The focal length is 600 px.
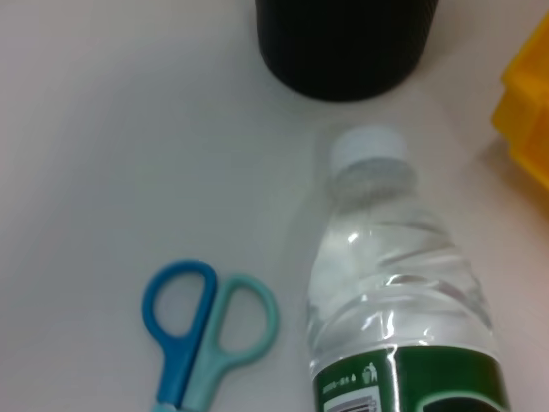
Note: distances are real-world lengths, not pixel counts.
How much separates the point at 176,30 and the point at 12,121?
0.289 ft

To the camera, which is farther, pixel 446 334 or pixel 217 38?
pixel 217 38

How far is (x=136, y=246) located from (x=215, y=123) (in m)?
0.067

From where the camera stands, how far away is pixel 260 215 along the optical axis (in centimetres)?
25.5

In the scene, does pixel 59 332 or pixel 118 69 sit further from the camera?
pixel 118 69

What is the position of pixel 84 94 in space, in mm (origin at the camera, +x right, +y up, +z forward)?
(-88, 52, 283)

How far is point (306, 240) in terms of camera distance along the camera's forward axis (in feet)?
0.821

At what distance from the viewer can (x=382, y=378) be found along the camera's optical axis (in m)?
0.164

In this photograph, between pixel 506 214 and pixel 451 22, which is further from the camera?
pixel 451 22

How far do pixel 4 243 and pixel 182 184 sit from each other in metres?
0.077

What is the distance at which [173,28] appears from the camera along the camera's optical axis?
0.299 meters

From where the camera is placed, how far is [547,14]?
0.190 meters

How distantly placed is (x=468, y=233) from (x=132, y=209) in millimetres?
141

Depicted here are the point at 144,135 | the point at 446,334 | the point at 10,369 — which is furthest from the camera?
the point at 144,135

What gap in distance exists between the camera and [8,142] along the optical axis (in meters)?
0.273

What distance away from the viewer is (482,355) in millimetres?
167

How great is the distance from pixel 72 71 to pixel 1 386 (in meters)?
0.145

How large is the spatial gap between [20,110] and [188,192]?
9.1cm

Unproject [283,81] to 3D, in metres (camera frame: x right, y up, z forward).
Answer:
(0.004, 0.057, 0.280)

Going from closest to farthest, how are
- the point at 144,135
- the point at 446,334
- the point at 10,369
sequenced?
1. the point at 446,334
2. the point at 10,369
3. the point at 144,135

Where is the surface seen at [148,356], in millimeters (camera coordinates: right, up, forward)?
(-48, -57, 231)

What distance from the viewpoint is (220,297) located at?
0.776 feet

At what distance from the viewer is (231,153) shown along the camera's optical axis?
10.56 inches
